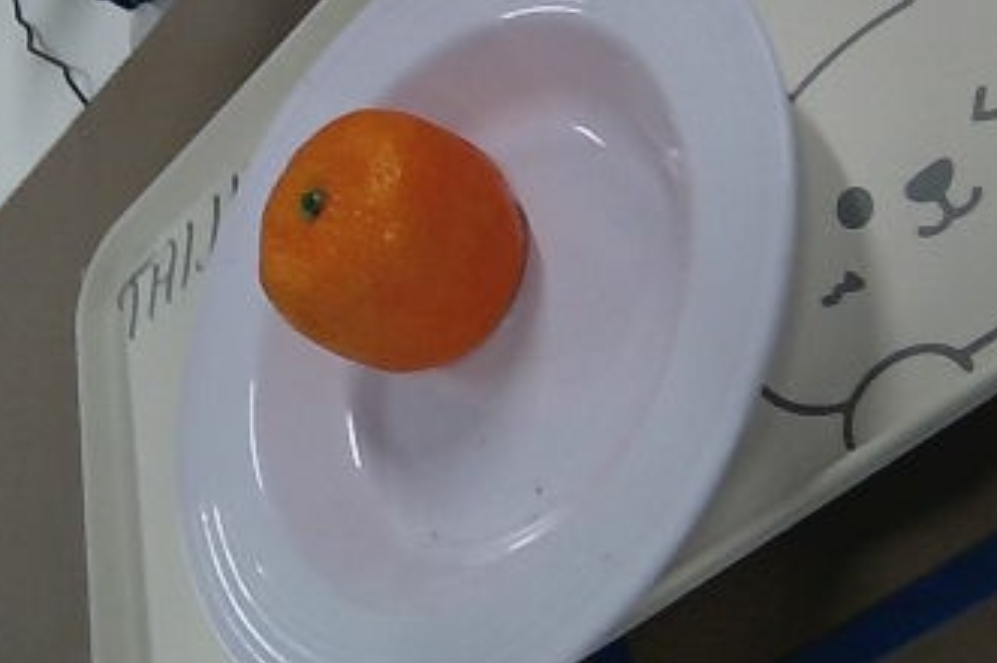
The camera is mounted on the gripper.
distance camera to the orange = 36.0 cm
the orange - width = 7.3 cm
